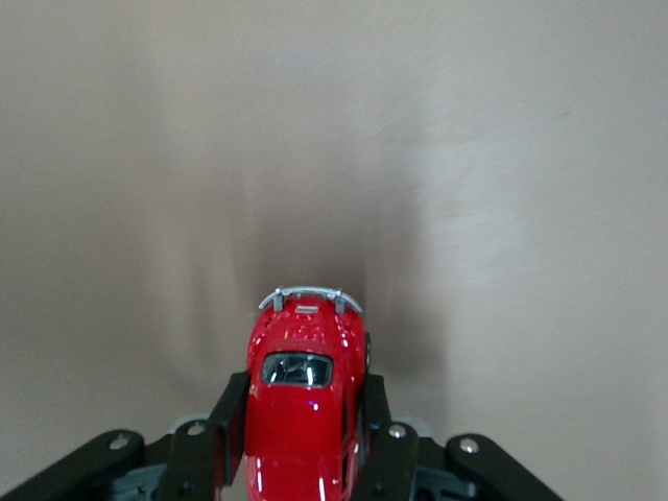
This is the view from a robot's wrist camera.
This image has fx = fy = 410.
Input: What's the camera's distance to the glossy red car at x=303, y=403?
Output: 13.0 cm
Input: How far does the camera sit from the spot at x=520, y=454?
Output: 18.4 cm
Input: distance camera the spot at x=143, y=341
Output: 19.2 cm
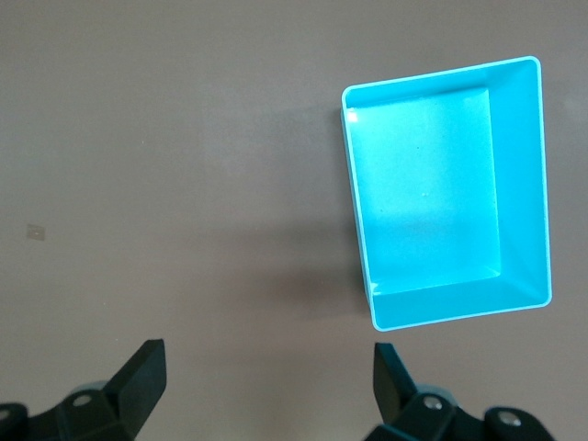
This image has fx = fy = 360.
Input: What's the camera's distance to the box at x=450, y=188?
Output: 54.5 cm
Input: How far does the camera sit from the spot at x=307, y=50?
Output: 51.8 cm
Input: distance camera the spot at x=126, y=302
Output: 57.7 cm
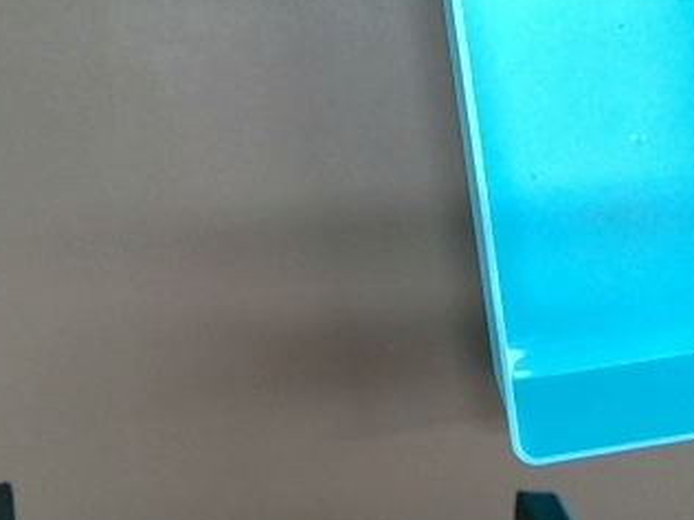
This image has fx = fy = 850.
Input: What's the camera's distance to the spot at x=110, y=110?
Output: 53.9 cm
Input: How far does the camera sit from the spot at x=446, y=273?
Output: 56.4 cm
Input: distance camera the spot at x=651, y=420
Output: 51.0 cm
